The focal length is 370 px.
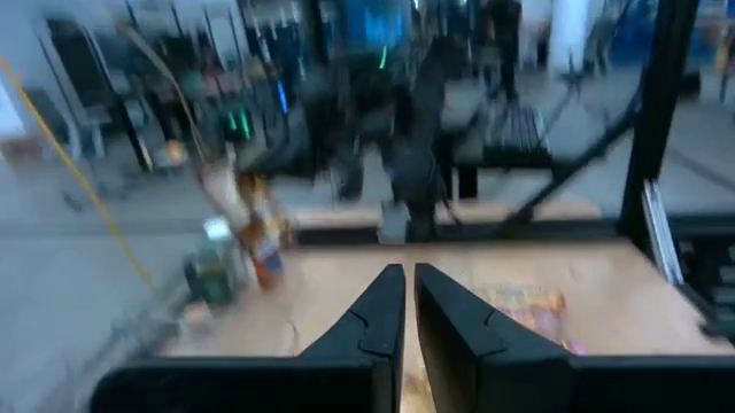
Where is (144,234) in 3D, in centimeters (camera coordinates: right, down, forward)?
(-171.9, 18.5, 280.5)

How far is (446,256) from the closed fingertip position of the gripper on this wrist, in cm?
57.0

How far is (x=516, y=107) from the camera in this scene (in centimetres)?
121.8

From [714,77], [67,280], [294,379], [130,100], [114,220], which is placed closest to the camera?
[294,379]

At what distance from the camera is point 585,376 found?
0.034m

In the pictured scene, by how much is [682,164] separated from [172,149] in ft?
15.526

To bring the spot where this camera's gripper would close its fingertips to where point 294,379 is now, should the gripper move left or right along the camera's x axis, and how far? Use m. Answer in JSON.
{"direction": "left", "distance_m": 0.017}

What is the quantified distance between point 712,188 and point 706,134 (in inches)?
53.07

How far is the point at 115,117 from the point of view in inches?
150.20

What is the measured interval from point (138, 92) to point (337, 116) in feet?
14.374

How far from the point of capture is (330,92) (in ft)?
1.338

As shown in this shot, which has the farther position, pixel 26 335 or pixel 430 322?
pixel 26 335

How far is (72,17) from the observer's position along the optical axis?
3.702 metres

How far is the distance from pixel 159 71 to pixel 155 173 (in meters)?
1.091

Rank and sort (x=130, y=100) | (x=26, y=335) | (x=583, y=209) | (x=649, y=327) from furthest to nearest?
(x=130, y=100) → (x=26, y=335) → (x=583, y=209) → (x=649, y=327)

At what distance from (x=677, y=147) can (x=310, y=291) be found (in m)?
3.814

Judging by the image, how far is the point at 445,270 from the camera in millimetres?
627

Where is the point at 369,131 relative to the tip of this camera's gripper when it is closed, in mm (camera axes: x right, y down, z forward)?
(-12, -117, 350)

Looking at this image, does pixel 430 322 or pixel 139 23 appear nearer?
pixel 430 322

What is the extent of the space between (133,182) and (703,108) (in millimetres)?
6352

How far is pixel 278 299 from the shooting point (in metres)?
0.599

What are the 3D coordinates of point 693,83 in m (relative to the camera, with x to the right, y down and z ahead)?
(3.896, -1.538, 4.448)

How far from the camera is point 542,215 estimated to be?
74.1cm

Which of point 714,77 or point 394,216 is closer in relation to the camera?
point 394,216

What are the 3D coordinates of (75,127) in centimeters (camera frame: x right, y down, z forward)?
(-267.8, -74.8, 333.6)

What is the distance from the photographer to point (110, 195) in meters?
3.672

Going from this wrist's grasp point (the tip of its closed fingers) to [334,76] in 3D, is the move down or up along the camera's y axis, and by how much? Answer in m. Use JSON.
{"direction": "up", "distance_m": 0.175}
